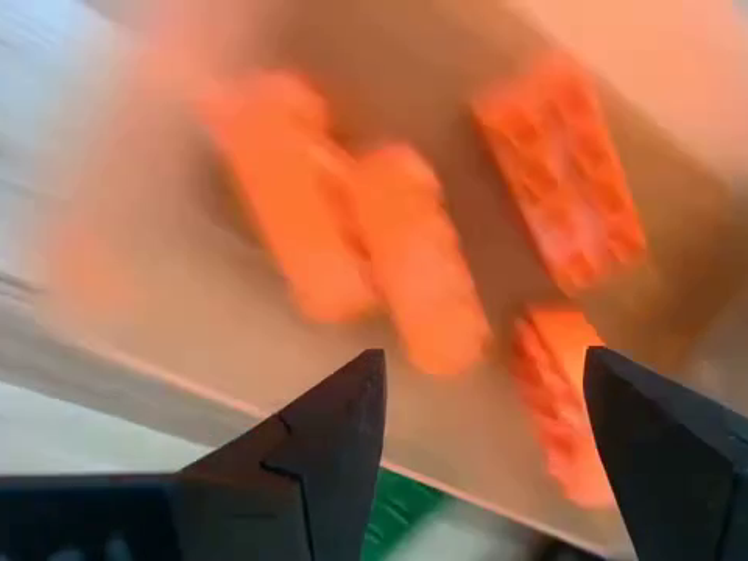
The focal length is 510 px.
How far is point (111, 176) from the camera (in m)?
0.15
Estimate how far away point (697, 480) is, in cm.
6.6
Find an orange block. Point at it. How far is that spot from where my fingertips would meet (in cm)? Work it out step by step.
Where the fingertips would meet: at (492, 367), depth ≈ 10.9 cm
Orange block: at (538, 114), depth ≈ 14.2 cm
Forward = object depth - fingertip depth = 14.2 - 10.9 = 3.3 cm
Right of the fingertips ≈ 1.6 cm
Down from the fingertips ≈ -6.6 cm
Straight-line distance = √(forward² + right² + down²) = √(3.3² + 1.6² + (-6.6)²) = 7.6 cm
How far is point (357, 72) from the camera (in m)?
0.15
